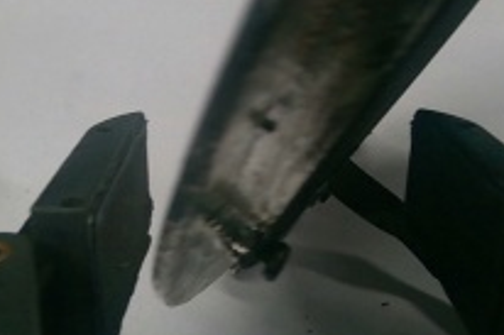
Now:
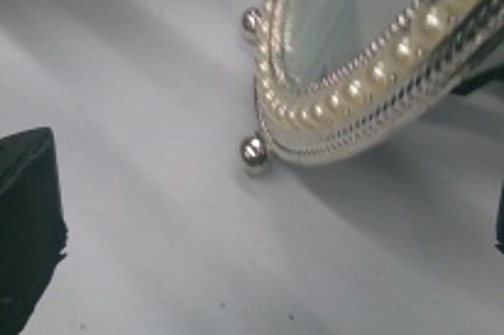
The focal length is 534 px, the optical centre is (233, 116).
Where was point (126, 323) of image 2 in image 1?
out of view
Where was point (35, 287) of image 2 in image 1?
on the gripper
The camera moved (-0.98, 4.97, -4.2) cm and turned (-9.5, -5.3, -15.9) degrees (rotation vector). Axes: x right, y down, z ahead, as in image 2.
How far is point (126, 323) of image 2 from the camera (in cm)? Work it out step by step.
In image 1: out of view, so can't triangulate
Depth by eye ≈ 14.3 cm
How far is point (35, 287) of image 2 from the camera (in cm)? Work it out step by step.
In image 1: it moves with the camera, so can't triangulate
Depth by eye ≈ 8.4 cm
